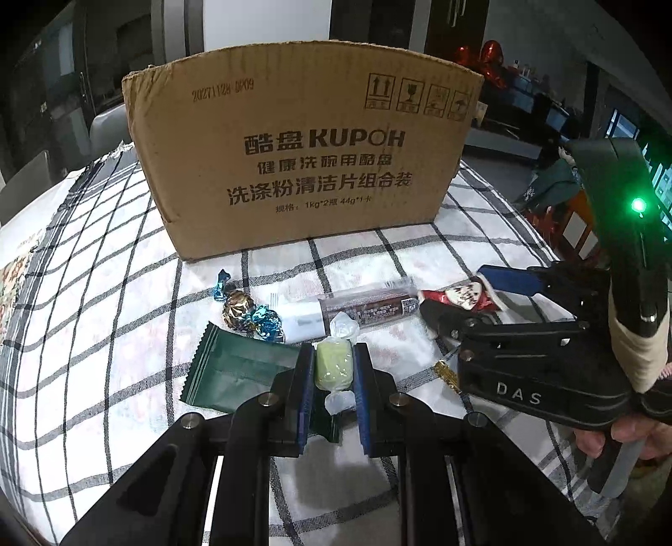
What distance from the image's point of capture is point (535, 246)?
0.239m

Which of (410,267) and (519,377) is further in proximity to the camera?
(410,267)

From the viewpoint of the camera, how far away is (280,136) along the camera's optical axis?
0.130m

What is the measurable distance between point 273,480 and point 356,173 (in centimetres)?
19.8

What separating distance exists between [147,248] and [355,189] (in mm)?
198

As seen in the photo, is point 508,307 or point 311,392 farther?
point 508,307

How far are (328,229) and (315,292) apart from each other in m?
0.057

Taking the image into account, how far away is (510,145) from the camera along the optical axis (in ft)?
6.734

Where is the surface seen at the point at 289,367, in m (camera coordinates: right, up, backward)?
(-0.024, -0.045, -0.137)

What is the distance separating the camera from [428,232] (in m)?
0.229

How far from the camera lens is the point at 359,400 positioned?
0.089 m

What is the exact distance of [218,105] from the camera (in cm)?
10.2

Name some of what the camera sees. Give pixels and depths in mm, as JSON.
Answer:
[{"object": "green sachet", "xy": [235, 370], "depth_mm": 134}]

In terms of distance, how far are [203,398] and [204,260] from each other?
11.3cm

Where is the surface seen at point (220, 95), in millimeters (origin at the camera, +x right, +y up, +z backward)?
(-58, 99, -97)

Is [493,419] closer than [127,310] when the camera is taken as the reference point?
Yes

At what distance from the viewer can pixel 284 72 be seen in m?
0.098

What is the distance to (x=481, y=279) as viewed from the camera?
0.175m
